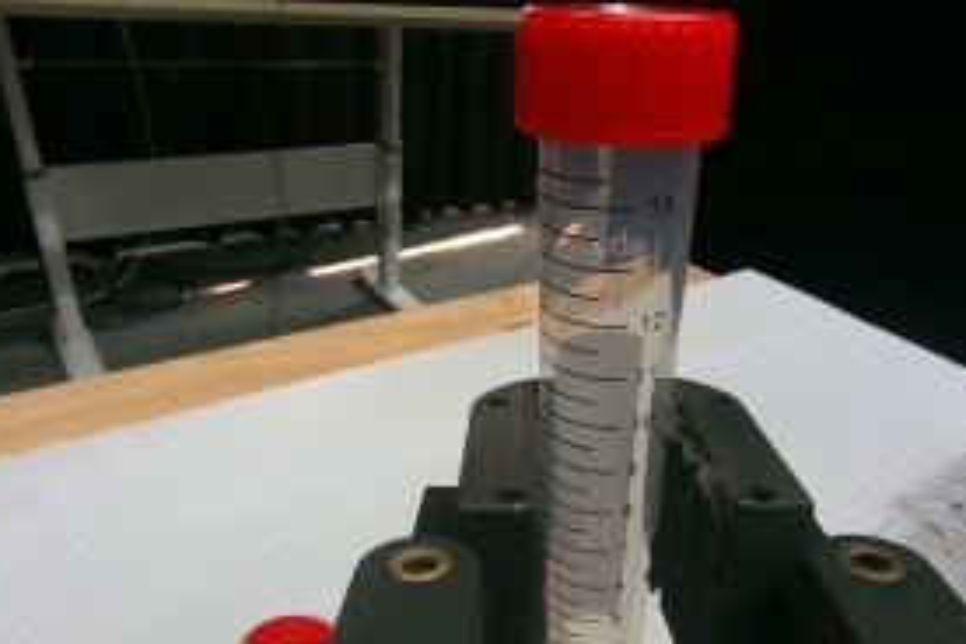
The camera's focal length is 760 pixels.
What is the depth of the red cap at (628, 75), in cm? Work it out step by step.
Actual size: about 1.8 cm
Endpoints: (516, 75), (729, 75)
Apparent size = 729 - 516 = 213 px
Distance = focal length * actual size / apparent size = 760 * 1.8 / 213 = 6.4 cm
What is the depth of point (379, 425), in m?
0.44
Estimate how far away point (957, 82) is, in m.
1.01
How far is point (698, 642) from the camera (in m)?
0.08
